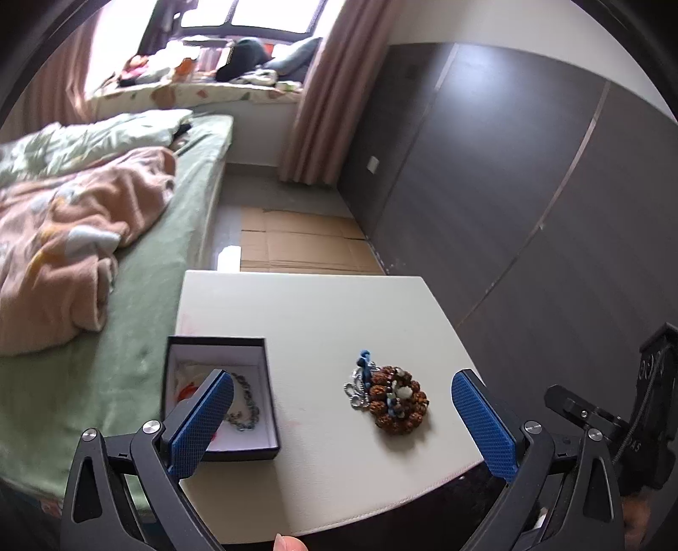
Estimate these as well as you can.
If you measured from the camera, would point x=505, y=318 or point x=534, y=283 be closer?
Point x=534, y=283
If you measured from the camera, would point x=338, y=90 or point x=413, y=467 be closer?
Point x=413, y=467
If you measured from the camera, would point x=254, y=392 or point x=173, y=186 be closer?
Point x=254, y=392
Tell me if point x=297, y=425 is nearer to the camera than 0.2 metres. Reply YES or NO.
NO
